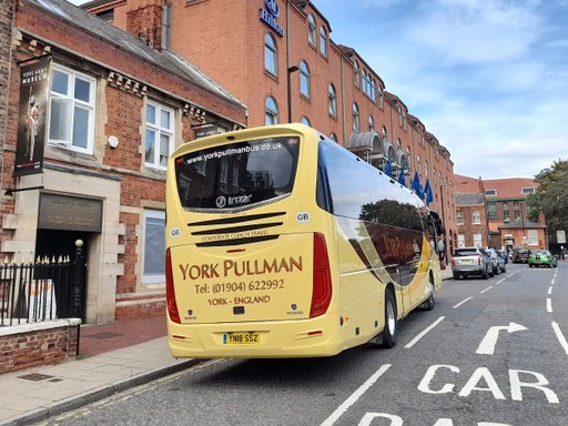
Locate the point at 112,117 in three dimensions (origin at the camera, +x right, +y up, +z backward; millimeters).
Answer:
(-4569, 2560, -12295)

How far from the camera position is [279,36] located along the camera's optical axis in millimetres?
22227

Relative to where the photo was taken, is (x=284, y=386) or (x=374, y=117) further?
(x=374, y=117)

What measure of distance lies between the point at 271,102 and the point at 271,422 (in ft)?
58.8

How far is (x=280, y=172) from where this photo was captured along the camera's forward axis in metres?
6.26

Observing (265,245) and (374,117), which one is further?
(374,117)

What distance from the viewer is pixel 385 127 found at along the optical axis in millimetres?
38091

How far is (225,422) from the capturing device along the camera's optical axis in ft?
16.0

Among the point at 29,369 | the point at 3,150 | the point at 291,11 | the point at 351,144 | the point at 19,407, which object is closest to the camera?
the point at 19,407

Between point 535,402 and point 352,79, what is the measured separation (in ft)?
94.6

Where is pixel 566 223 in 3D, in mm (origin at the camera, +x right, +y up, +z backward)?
(42667, -1590, -68303)

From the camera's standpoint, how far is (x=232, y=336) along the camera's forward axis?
619cm

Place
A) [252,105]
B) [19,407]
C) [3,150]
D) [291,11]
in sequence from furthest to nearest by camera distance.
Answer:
[291,11]
[252,105]
[3,150]
[19,407]

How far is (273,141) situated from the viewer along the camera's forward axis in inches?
254

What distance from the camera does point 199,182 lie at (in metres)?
6.80

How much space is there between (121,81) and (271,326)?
30.5ft

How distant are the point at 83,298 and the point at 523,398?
391 inches

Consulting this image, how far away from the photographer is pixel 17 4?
10274mm

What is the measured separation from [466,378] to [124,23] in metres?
22.7

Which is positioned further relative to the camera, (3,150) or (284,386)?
(3,150)

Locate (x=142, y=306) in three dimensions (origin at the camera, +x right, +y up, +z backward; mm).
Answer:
(-3886, -2577, -12657)

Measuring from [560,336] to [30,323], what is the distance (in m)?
9.60

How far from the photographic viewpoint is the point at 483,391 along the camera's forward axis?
5598 mm
